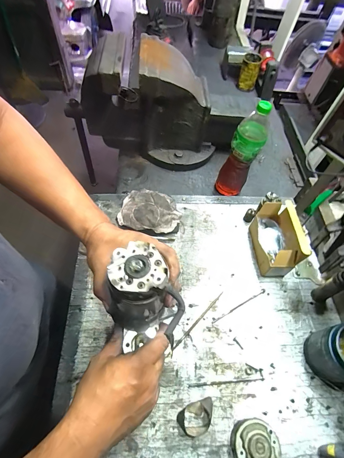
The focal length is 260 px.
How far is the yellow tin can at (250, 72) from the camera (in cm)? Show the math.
Edge pixels: (254, 52), (244, 91)
True size ≈ 15.4 cm
Size in pixels = √((254 − 244)² + (91 − 52)²) = 40 px
Depth = focal length × true size ÷ size in pixels = 260 × 15.4 ÷ 40 = 100.1 cm
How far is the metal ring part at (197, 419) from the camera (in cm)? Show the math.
Edge pixels: (194, 401), (194, 437)
True size ≈ 6.1 cm
Size in pixels = 437 − 401 = 36 px
Depth = focal length × true size ÷ size in pixels = 260 × 6.1 ÷ 36 = 44.1 cm
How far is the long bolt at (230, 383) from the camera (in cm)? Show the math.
Edge pixels: (187, 387), (264, 379)
True size ≈ 14.2 cm
Size in pixels = √((264 − 187)² + (387 − 379)²) = 77 px
Depth = focal length × true size ÷ size in pixels = 260 × 14.2 ÷ 77 = 47.9 cm
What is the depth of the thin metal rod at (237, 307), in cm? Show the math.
Edge pixels: (212, 324), (265, 289)
True size ≈ 13.6 cm
Size in pixels = √((265 − 212)² + (324 − 289)²) = 64 px
Depth = focal length × true size ÷ size in pixels = 260 × 13.6 ÷ 64 = 55.2 cm
